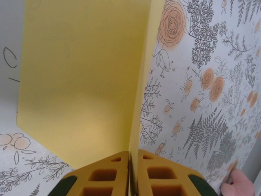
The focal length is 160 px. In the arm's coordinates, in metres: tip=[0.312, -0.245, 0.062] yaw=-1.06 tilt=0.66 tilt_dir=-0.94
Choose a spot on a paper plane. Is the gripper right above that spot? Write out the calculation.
Paper plane: pixel (82, 81)
Going straight down, the gripper lands at: (96, 125)
Gap right in the image ≈ -0.005 m
Gap up in the image ≈ 0.036 m
Image right, in the arm's axes = (cos(yaw), sin(yaw)) = (cos(-1.06), sin(-1.06)) = (0.489, -0.872)
Image up, in the arm's axes = (-sin(yaw), cos(yaw)) = (0.872, 0.489)
Move = gap right × image right + gap up × image up = -0.005 × (0.489, -0.872) + 0.036 × (0.872, 0.489) = (0.029, 0.022) m
Goal = tip + move = (0.312, -0.245) + (0.029, 0.022) = (0.341, -0.223) m
Distance to move = √(0.029² + 0.022²) = 0.036 m
Lined up (within 0.02 m)? 0.036 ≥ 0.02, so no
